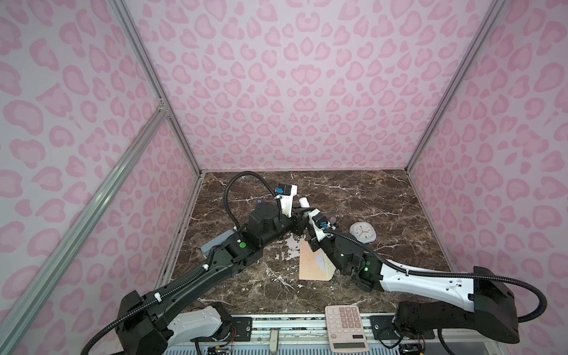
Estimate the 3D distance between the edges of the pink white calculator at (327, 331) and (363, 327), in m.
0.124
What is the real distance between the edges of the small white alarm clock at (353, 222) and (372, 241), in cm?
10.9
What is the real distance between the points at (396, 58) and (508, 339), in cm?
88.8
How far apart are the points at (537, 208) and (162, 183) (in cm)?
131.1
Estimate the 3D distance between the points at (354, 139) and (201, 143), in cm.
78.1
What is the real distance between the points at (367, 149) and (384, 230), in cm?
43.6
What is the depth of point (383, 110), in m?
1.005
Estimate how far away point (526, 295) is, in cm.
65.6
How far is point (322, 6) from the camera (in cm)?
73.0
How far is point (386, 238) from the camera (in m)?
0.964
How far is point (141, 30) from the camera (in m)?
0.766
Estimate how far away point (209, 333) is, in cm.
61.7
